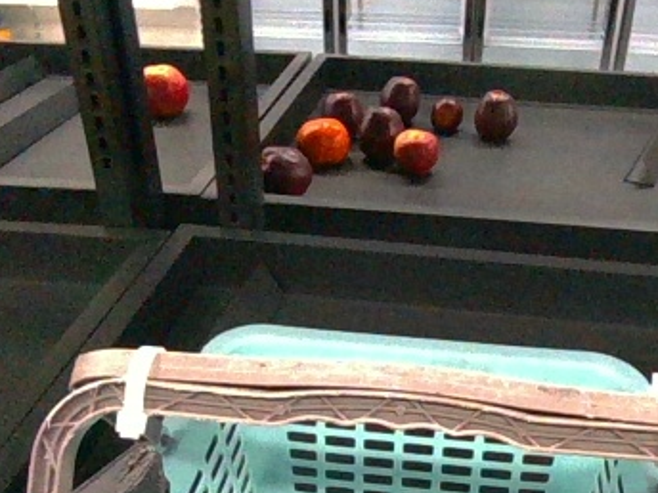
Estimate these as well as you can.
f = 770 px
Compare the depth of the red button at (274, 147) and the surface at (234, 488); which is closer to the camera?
Not found.
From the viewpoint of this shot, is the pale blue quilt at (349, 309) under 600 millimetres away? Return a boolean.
No pale blue quilt in view.
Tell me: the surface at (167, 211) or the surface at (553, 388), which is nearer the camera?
The surface at (553, 388).
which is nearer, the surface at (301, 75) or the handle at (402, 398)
The handle at (402, 398).
